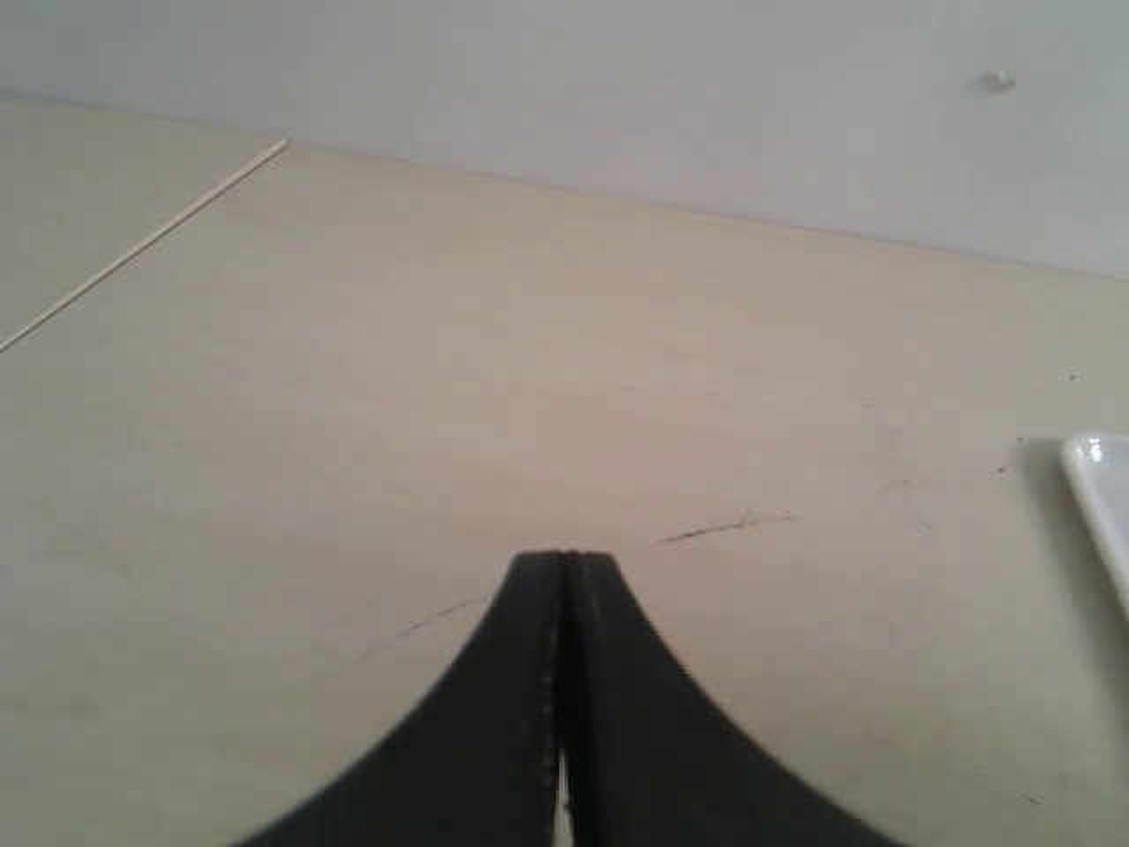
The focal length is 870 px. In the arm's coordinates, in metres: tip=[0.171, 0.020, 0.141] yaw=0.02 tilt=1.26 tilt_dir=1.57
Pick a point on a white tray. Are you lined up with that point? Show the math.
White tray: pixel (1096, 459)
Spot straight below the gripper: below the picture
Gap right in the picture ≈ 0.286 m
Gap up in the picture ≈ 0.253 m
Picture right, in the arm's axes = (cos(yaw), sin(yaw)) = (cos(0.02), sin(0.02)) = (1.000, 0.020)
Picture up, in the arm's axes = (-sin(yaw), cos(yaw)) = (-0.020, 1.000)
Move = gap right * picture right + gap up * picture up = 0.286 * (1.000, 0.020) + 0.253 * (-0.020, 1.000) = (0.281, 0.259) m
New position = tip + move = (0.171, 0.020) + (0.281, 0.259) = (0.452, 0.279) m
Length of the move = sqrt(0.281^2 + 0.259^2) = 0.382 m
Lined up (within 0.02 m)? 0.382 >= 0.02, so no
